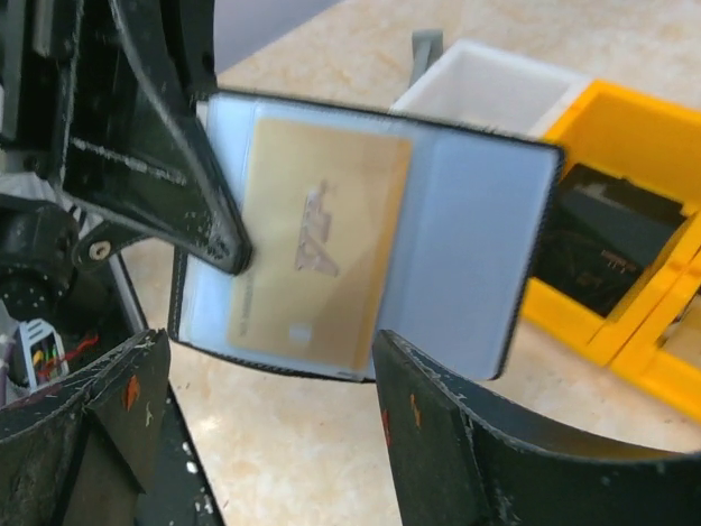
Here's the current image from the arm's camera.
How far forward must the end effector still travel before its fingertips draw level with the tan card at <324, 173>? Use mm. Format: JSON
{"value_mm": 51}
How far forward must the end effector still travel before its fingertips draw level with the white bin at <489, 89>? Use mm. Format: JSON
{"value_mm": 328}
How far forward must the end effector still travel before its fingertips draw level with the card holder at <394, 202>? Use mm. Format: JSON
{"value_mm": 46}
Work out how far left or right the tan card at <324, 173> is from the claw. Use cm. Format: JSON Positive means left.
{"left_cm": -1.9}
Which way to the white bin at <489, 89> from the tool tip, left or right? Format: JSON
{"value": "right"}
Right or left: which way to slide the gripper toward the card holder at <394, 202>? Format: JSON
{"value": "right"}
